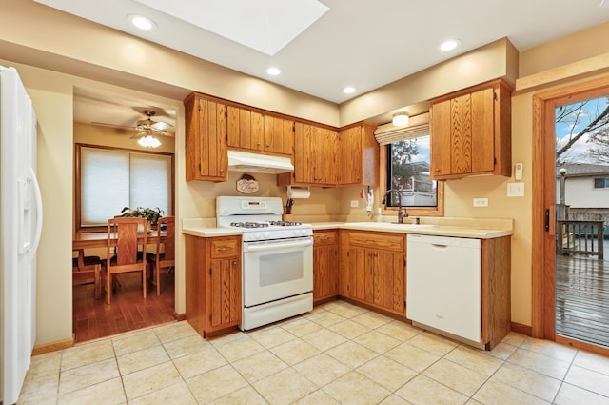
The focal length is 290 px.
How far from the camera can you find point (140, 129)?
15.8 ft

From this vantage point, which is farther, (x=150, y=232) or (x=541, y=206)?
(x=150, y=232)

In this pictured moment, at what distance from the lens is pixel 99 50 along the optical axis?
7.45ft

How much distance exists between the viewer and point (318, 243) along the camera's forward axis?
3.33m

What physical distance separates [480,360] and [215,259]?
2.24 metres

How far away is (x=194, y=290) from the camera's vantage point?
2730 mm

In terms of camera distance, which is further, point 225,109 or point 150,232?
point 150,232

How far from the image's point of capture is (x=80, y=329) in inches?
106

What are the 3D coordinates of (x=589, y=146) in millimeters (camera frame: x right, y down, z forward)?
(2408, -474, 2426)

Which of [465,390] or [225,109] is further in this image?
[225,109]

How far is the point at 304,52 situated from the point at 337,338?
8.64 feet

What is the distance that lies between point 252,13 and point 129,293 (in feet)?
12.1

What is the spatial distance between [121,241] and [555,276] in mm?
4600

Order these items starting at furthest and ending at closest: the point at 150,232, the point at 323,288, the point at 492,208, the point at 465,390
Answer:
the point at 150,232
the point at 323,288
the point at 492,208
the point at 465,390

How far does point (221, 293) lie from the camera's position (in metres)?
2.58

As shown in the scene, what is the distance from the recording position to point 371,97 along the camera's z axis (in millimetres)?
3572

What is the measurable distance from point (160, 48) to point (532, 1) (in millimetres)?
2927

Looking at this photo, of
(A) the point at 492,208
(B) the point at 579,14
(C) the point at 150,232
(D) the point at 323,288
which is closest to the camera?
(B) the point at 579,14

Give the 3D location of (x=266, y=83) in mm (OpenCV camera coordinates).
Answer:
(-433, -1371, 3311)

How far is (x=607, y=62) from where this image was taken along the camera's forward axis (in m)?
2.17

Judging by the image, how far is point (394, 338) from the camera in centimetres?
252

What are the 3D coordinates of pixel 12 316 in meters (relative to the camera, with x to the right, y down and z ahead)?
(-1.56, 0.61, 1.53)

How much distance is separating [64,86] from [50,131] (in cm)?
40
